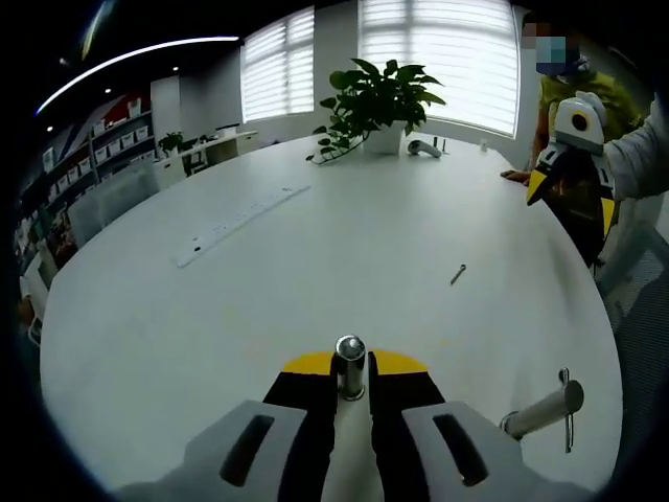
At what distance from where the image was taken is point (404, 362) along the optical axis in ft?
0.293

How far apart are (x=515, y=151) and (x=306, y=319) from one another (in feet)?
7.850

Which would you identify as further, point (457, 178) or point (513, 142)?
point (513, 142)

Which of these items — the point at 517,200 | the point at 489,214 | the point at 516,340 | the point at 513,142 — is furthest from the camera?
the point at 513,142

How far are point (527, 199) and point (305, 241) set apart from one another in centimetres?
27.2

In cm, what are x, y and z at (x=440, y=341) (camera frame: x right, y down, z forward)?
(7.3, 7.0, 15.8)

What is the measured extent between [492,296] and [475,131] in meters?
2.222

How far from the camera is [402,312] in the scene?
184 millimetres

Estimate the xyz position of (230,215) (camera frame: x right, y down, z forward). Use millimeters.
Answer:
(-209, -69, 344)

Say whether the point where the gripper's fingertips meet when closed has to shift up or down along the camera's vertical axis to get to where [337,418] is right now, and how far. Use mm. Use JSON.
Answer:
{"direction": "down", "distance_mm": 46}

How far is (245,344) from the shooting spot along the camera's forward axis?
0.155 metres

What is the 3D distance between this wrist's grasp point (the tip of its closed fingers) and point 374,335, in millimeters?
54

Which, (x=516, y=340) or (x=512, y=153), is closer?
(x=516, y=340)

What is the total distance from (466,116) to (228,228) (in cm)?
232.8

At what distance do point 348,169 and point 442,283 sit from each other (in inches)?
16.72

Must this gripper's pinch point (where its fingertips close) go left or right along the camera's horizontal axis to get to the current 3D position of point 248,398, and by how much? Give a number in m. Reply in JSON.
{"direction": "left", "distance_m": 0.074}

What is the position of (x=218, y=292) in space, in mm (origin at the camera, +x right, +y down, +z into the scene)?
(-137, 39, 201)

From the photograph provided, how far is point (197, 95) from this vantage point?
3.009 meters

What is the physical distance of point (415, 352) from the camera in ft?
0.497

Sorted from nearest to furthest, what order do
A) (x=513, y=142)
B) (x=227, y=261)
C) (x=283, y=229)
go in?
1. (x=227, y=261)
2. (x=283, y=229)
3. (x=513, y=142)

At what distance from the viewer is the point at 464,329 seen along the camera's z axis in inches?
6.46

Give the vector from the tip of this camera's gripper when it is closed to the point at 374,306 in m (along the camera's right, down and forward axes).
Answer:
(0.019, -0.013, 0.074)

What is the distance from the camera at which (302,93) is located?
2.389 metres

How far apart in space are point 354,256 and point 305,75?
3.163 meters

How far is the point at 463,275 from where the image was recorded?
0.722ft

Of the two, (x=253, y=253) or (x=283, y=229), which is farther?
(x=283, y=229)

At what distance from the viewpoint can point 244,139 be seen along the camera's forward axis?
2419mm
